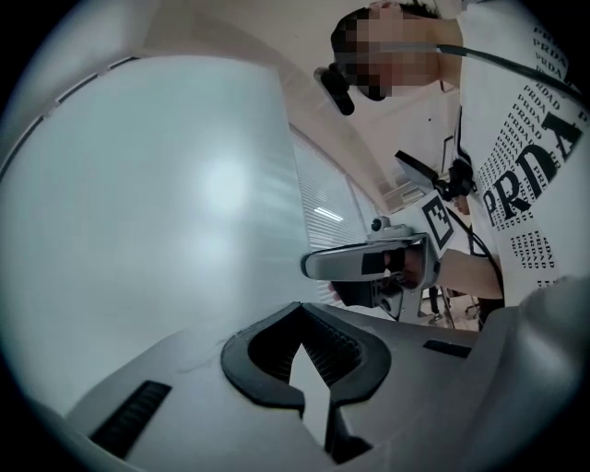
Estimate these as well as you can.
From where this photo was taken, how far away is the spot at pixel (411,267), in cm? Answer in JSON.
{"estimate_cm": 12}
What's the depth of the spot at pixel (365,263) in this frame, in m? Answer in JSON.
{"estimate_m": 0.12}
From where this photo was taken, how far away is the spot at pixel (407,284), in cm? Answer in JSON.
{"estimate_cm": 13}
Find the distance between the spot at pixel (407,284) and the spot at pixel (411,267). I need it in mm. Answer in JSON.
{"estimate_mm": 21}
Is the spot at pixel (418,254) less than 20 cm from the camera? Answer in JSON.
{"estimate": true}
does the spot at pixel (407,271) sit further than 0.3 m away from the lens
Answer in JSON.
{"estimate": false}
